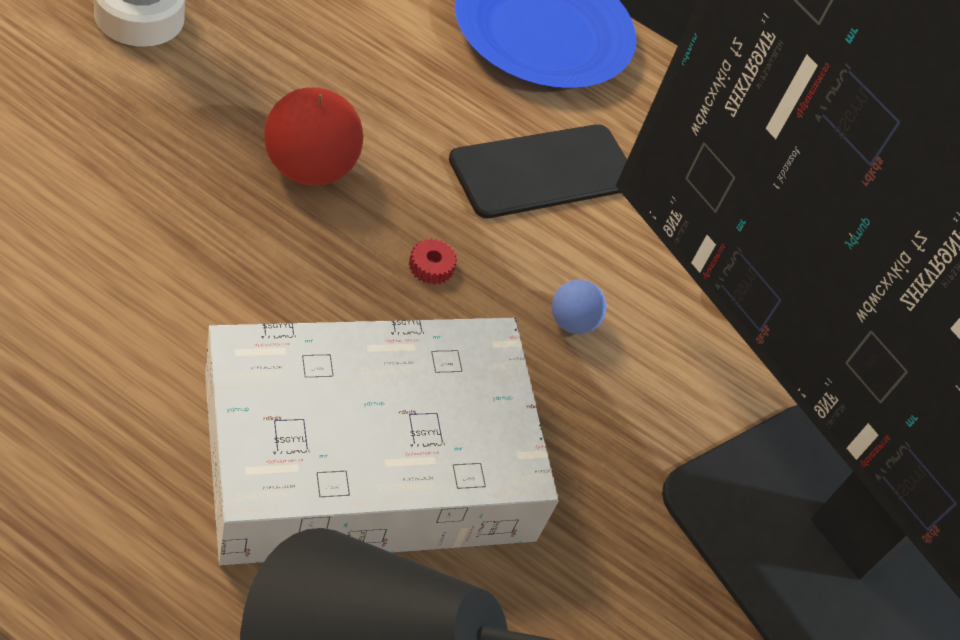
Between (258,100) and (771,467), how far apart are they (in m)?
0.519

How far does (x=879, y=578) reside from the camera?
3.089 ft

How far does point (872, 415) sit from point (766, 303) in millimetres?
106

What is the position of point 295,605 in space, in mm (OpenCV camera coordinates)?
(-81, 125, 569)

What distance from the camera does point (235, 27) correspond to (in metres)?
1.145

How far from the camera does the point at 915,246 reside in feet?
2.530

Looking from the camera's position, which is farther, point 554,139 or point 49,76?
point 554,139

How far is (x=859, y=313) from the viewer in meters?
0.829

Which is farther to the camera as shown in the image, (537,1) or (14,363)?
(537,1)

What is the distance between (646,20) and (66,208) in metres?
0.933

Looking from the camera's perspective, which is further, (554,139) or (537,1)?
(537,1)

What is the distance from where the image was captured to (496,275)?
1044 millimetres

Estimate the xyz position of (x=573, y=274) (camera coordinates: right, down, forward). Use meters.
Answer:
(0.077, -0.037, 1.061)

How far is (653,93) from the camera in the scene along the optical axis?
121.1 centimetres

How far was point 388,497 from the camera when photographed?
0.835 metres

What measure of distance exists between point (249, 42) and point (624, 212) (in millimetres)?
360

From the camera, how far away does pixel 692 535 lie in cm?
93.1
